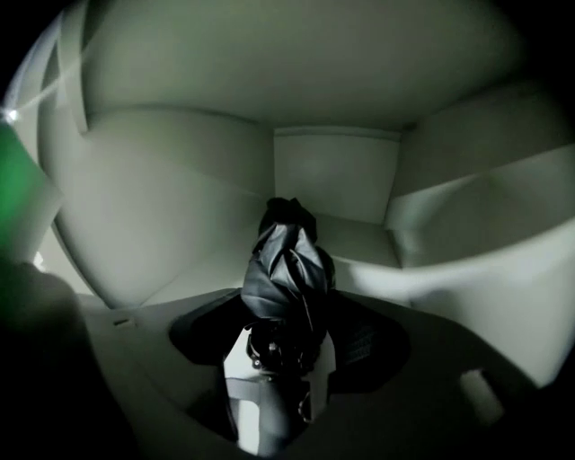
depth of point x=301, y=199
Round it.
Around 34 centimetres.

Can you tell how far point x=393, y=140 is from the camera? Round it.
Point x=393, y=140 sits about 21 centimetres away.

Which is farther away in this picture, point x=223, y=112 or point x=252, y=203?
I'd go with point x=252, y=203.

When you look at this picture and think about how far things are from the camera, which would you say is nearer, point x=364, y=231 or point x=331, y=204?
That's point x=364, y=231.

Report the point-to-point distance between point x=306, y=149 and point x=364, y=231. Round it.
Around 22 centimetres, point to point.

What's the depth to point x=306, y=149? Round it.
Close to 29 centimetres.

